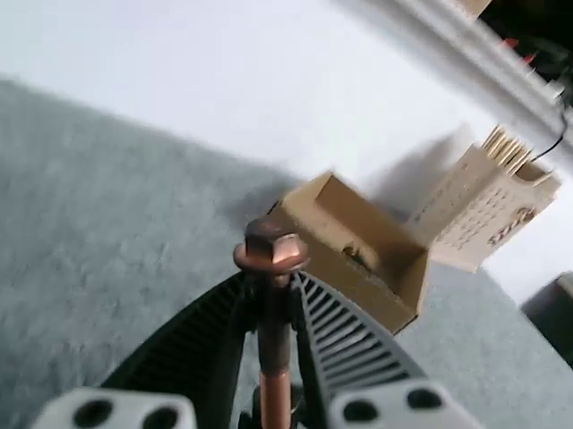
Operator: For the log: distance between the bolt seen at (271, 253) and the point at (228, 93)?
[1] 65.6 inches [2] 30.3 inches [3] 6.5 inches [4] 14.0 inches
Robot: [4] 14.0 inches
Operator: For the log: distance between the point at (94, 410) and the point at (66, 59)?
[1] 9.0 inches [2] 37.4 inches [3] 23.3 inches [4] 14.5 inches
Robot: [4] 14.5 inches
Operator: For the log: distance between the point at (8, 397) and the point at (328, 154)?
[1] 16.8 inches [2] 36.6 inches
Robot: [1] 16.8 inches
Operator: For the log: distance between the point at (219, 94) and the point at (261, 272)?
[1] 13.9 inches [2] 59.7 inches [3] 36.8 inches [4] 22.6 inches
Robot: [1] 13.9 inches
